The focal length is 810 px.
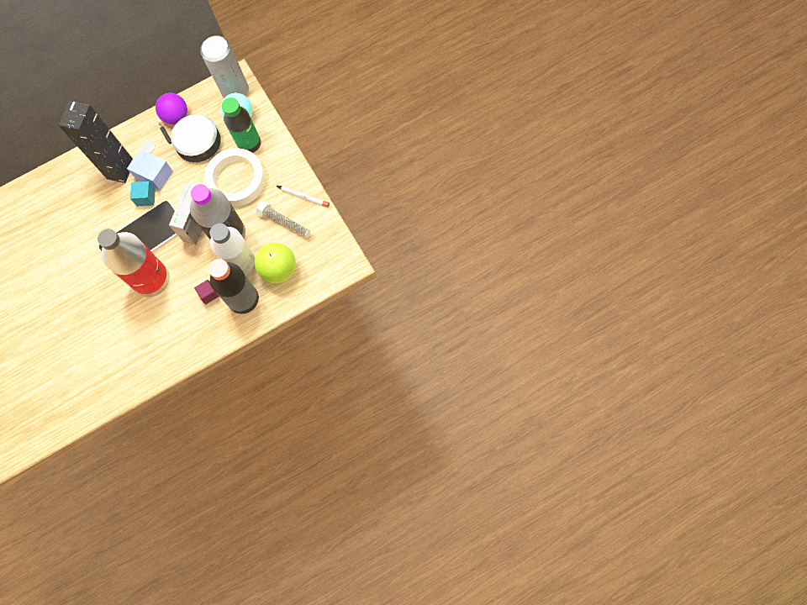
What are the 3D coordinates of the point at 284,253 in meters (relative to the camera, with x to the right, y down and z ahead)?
(-0.198, -0.082, 1.342)

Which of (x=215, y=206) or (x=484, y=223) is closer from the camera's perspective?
(x=215, y=206)

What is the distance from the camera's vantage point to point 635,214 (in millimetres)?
2123

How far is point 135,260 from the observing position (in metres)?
1.279

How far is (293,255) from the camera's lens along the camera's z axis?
4.464 feet

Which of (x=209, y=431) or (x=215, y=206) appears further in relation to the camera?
(x=209, y=431)

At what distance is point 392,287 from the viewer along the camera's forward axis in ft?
6.918

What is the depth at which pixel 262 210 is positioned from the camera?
1407 mm

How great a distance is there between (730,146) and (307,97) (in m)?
1.176

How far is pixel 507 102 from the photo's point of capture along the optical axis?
2.261 metres

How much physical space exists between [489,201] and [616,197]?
1.102 ft

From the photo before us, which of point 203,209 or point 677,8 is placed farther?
point 677,8

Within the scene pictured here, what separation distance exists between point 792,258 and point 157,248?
61.28 inches

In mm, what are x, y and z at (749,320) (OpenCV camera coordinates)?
(862, 45, 2009)

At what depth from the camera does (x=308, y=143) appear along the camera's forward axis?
2.268 metres

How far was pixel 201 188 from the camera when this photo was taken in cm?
127.9

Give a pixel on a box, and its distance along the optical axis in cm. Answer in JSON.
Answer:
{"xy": [96, 140], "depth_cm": 135.2}

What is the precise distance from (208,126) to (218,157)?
63mm
